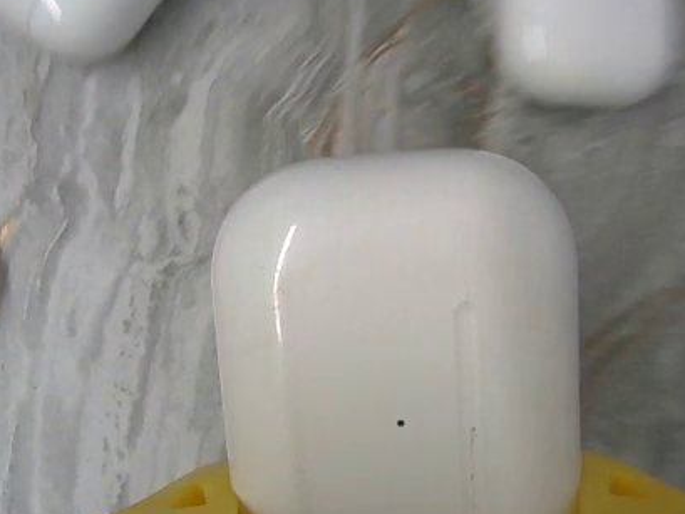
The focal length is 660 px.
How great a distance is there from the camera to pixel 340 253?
0.072 meters

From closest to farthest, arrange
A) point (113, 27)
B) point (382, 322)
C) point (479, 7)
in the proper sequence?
1. point (382, 322)
2. point (113, 27)
3. point (479, 7)

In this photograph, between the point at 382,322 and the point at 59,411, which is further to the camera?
the point at 59,411

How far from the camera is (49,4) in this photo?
141 mm

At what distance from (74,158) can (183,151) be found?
25 mm

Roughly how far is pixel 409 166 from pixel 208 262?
9.4cm

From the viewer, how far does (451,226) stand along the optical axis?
7.1cm

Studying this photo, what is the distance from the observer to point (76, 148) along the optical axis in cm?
15.9

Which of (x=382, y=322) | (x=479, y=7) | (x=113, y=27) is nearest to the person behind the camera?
(x=382, y=322)

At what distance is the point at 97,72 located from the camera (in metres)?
0.160

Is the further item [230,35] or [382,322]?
[230,35]

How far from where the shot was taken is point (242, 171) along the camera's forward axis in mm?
162

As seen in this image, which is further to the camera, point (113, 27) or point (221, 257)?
point (113, 27)

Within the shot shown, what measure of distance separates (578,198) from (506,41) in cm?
4.5

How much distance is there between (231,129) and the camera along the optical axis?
0.531ft

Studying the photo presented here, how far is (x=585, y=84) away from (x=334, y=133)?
62mm

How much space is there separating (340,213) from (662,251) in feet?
0.428

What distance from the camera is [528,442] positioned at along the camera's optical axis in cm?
7.1

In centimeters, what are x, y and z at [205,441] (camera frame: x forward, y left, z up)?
(15.9, 3.2, -4.4)

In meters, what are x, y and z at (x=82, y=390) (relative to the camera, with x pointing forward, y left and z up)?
(0.158, 0.060, -0.031)

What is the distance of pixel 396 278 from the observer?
71 mm

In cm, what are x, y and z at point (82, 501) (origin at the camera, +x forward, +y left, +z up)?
(15.7, 6.0, -5.7)

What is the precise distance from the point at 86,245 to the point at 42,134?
0.028 meters
